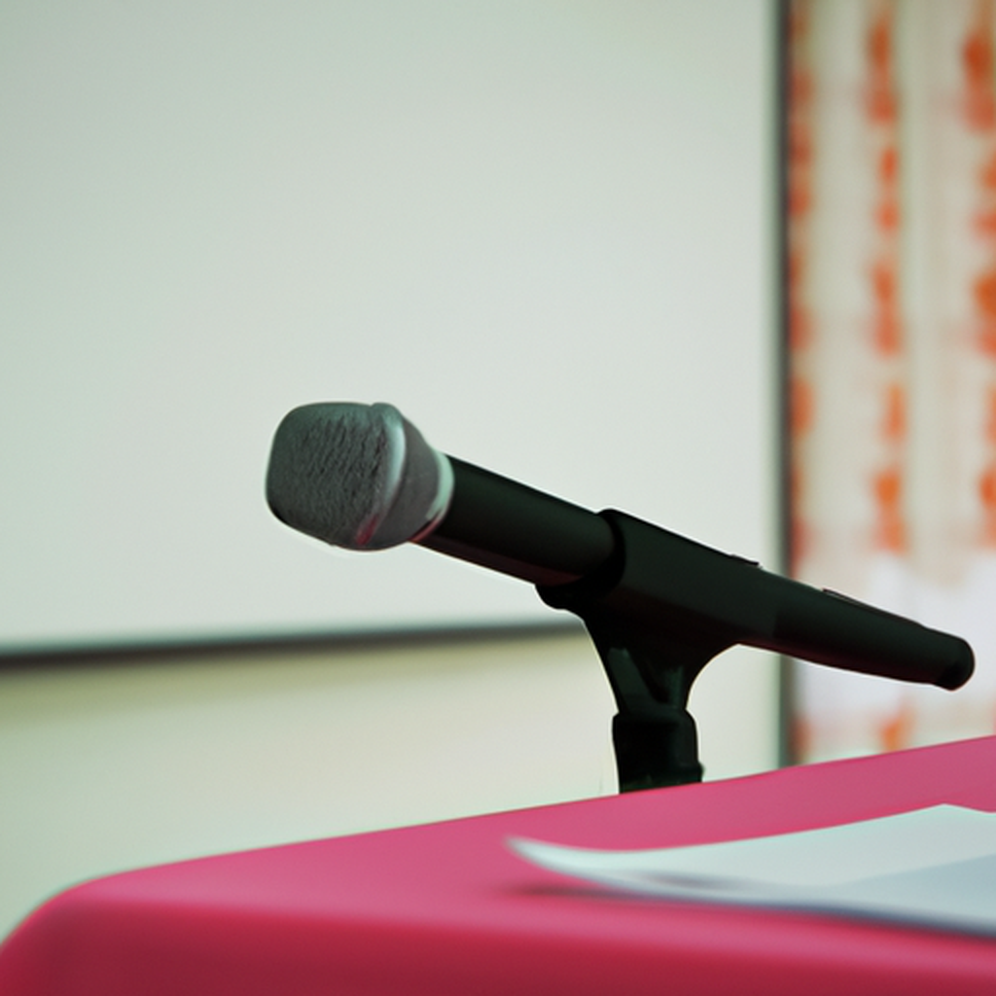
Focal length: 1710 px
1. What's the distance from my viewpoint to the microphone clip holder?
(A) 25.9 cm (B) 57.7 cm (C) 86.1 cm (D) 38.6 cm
B
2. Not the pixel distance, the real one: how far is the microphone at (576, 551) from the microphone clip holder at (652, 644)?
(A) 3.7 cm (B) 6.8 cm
B
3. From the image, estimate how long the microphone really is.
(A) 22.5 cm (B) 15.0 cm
A
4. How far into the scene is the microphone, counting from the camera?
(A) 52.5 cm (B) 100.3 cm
A
